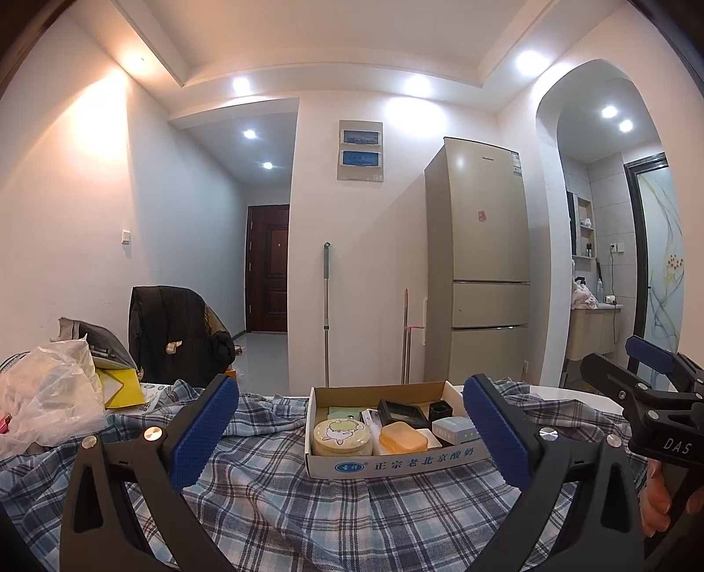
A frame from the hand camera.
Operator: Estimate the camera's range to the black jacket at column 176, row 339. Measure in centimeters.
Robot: 123.9 centimeters
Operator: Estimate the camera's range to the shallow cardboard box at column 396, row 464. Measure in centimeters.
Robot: 26.1 centimeters
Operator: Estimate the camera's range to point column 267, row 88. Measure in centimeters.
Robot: 159.5 centimeters
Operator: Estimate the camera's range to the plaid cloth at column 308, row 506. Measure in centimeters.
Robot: 21.2 centimeters
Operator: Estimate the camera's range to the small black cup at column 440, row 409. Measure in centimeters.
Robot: 36.8 centimeters
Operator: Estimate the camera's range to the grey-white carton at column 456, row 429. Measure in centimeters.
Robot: 27.8 centimeters
